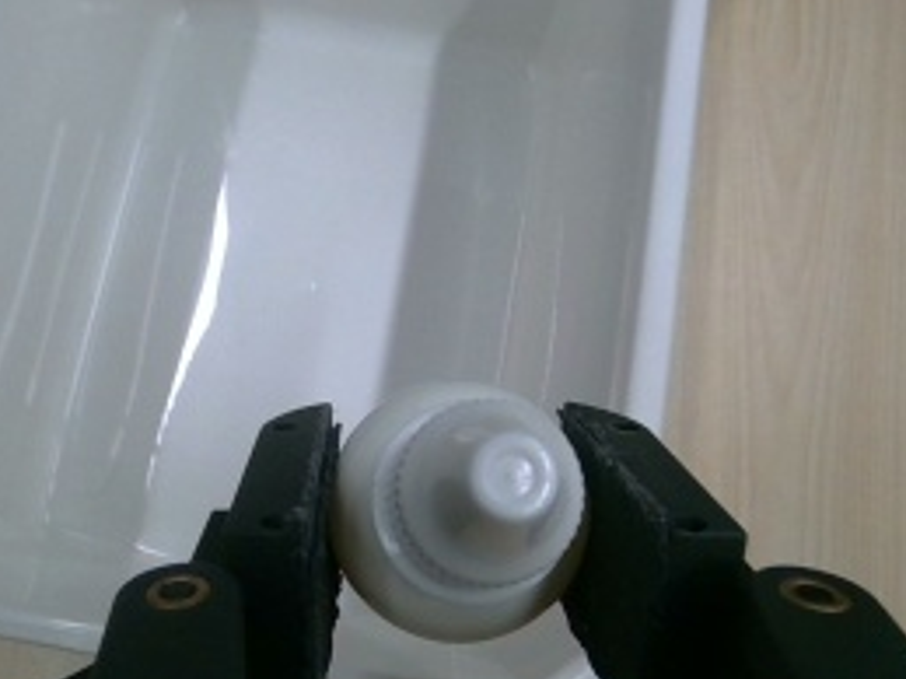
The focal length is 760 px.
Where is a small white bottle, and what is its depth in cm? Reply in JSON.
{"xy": [459, 523], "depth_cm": 8.0}
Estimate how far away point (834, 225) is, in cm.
28.7
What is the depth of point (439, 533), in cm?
8.2
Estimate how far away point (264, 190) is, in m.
0.287
